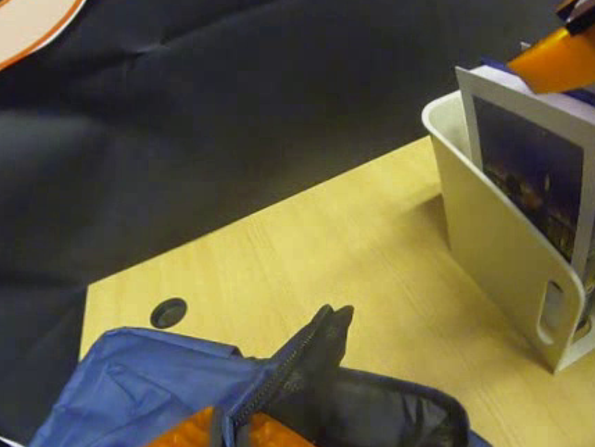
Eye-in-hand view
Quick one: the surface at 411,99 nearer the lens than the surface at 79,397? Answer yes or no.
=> No.
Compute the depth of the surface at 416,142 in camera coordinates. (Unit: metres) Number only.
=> 0.675
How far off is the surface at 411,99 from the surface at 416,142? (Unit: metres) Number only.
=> 0.087
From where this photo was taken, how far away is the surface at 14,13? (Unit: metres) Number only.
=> 0.345
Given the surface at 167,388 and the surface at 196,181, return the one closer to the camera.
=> surface at 167,388
